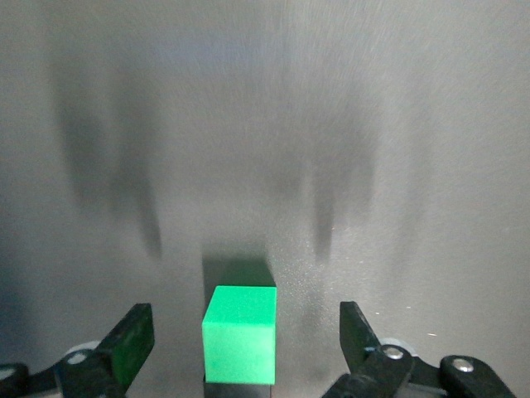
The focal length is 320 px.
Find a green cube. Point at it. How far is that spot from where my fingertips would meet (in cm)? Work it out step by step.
Where the fingertips would meet: pixel (247, 324), depth ≈ 16.4 cm
Green cube: pixel (240, 333), depth ≈ 14.9 cm
Forward = object depth - fingertip depth = 14.9 - 16.4 = -1.5 cm
Right of the fingertips ≈ -0.2 cm
Down from the fingertips ≈ -0.1 cm
Straight-line distance = √(forward² + right² + down²) = √((-1.5)² + (-0.2)² + (-0.1)²) = 1.5 cm
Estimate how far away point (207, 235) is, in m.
0.18
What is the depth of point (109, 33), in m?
0.15
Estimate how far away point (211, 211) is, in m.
0.17
